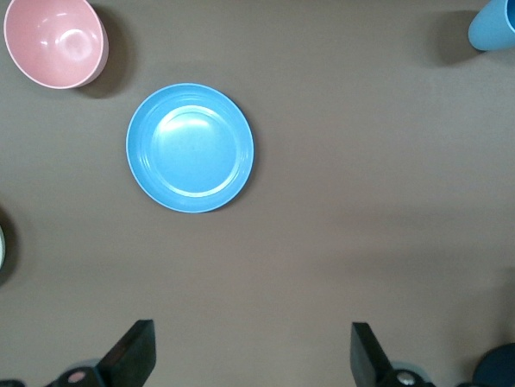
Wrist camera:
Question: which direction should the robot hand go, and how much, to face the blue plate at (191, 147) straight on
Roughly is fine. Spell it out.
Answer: left by twelve centimetres, up by eleven centimetres

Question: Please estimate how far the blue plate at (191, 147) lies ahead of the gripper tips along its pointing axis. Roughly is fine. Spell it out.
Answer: thirty-nine centimetres

